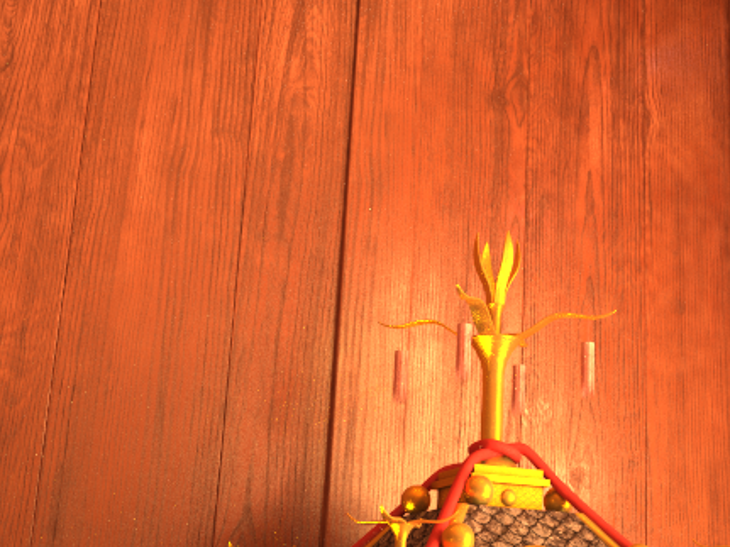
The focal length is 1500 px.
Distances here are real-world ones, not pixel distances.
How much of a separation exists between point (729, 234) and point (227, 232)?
1.00 metres

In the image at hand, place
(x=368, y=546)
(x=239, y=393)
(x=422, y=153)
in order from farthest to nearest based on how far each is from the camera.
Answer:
(x=422, y=153) > (x=239, y=393) > (x=368, y=546)

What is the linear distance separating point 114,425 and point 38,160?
409 mm

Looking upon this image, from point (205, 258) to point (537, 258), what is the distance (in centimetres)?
60

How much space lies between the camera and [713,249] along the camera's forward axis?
2802 millimetres

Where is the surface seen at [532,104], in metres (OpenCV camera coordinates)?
(0.30, -0.31, 2.70)

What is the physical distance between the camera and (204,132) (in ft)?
7.97

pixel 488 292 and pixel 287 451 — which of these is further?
pixel 287 451

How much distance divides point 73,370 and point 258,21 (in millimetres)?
652

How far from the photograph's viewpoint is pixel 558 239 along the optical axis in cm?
266

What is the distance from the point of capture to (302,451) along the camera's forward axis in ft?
7.80

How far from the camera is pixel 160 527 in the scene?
226 cm

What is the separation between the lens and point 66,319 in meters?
2.28

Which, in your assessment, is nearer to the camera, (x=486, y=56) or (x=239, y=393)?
(x=239, y=393)

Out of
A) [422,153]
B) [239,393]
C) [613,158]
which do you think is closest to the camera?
[239,393]

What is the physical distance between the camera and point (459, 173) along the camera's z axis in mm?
2606

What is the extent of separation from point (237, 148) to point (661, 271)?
827mm

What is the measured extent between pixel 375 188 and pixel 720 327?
2.41 feet

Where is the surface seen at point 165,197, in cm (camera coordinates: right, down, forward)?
(-30, -12, 238)

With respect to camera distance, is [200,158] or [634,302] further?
[634,302]

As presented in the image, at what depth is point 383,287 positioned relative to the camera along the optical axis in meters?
2.49

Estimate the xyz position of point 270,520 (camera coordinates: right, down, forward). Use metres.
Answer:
(-0.14, 0.37, 2.33)

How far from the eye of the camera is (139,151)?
2.38m
